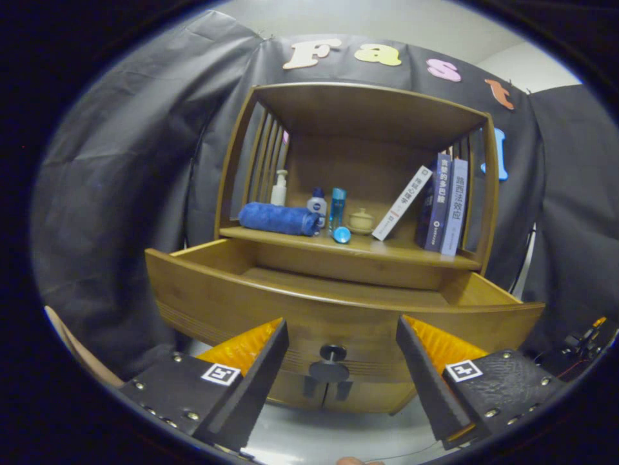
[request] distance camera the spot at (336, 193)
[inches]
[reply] Roughly 23.8 inches.
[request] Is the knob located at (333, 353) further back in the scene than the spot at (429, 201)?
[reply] No.
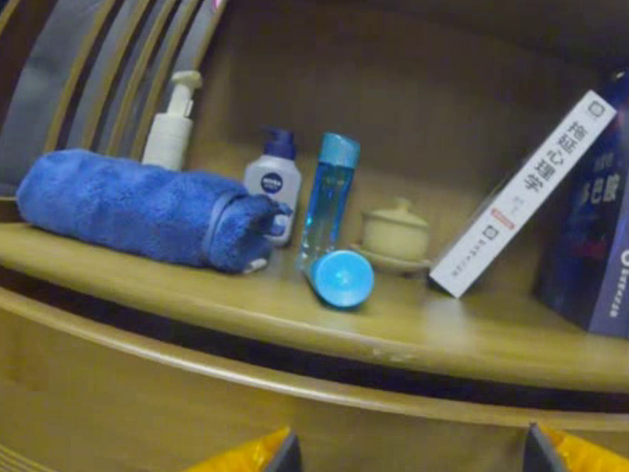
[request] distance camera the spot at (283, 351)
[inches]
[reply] Roughly 8.3 inches.
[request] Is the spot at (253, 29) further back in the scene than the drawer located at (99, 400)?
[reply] Yes.
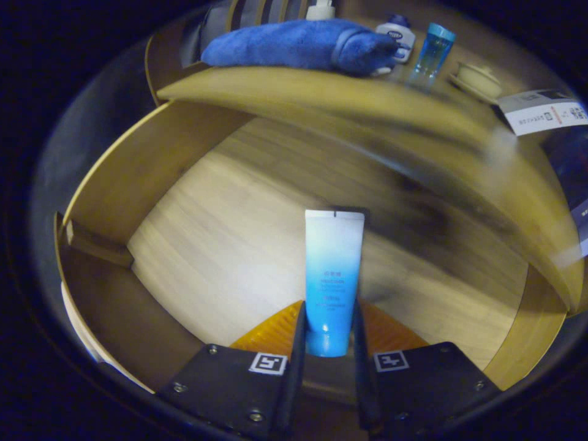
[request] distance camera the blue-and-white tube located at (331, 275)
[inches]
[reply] Roughly 4.7 inches.
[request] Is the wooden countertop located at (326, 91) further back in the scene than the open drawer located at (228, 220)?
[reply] No.
